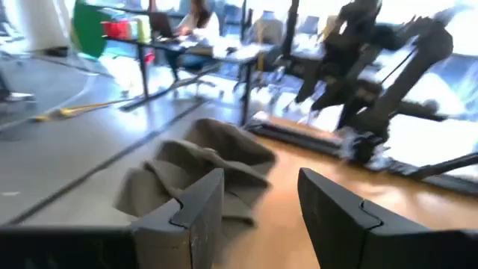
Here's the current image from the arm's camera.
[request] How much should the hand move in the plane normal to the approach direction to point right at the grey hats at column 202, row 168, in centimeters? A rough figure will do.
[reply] Left 7 cm, down 12 cm.
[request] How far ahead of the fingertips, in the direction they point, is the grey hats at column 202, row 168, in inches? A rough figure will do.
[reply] ~10 in.
